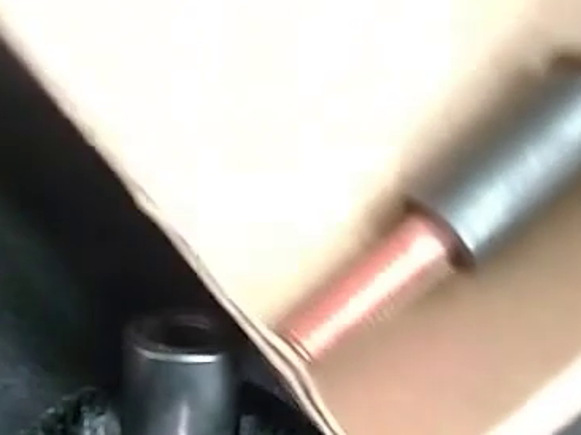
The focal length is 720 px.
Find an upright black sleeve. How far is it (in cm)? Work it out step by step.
Location: (180, 378)
Edges: (123, 432), (237, 432)
Span in the image = 237 - 123 = 114 px
Physical span: about 1.9 cm
Distance from the camera = focal length * physical span / span in the image = 720 * 1.9 / 114 = 12.0 cm
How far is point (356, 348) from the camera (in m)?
0.133
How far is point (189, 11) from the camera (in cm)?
11.8
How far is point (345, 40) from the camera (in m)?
0.125
